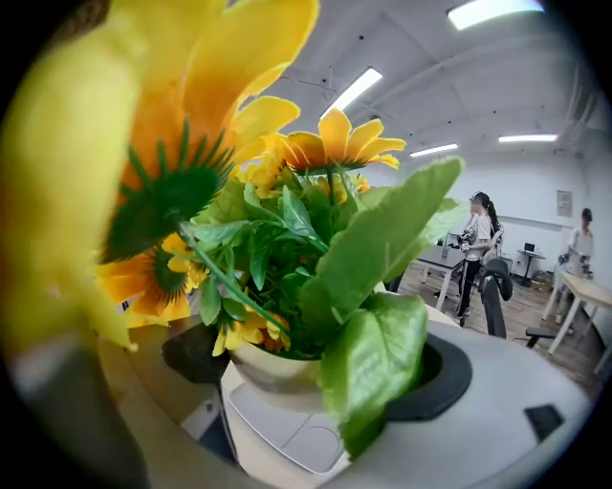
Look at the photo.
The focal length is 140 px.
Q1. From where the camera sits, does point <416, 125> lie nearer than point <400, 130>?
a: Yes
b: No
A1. a: Yes

